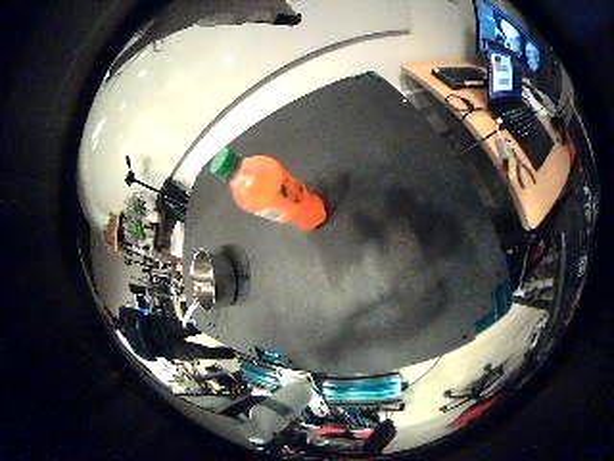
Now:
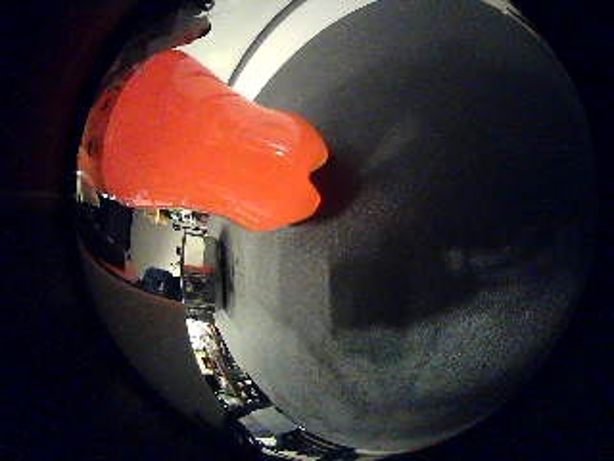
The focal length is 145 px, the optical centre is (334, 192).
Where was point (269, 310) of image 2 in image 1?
[283, 264]
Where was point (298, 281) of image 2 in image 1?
[296, 245]
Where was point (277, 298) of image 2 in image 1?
[287, 256]
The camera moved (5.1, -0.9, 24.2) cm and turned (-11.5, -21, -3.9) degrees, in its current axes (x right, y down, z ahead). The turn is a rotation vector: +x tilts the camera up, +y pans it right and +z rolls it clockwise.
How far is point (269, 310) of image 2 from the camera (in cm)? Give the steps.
Match in image 1: (283, 264)
Lens distortion: too large to triangulate
Estimated depth ≈ 9.6 cm
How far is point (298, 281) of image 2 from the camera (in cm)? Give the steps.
Match in image 1: (296, 245)
Lens distortion: too large to triangulate
Estimated depth ≈ 8.5 cm
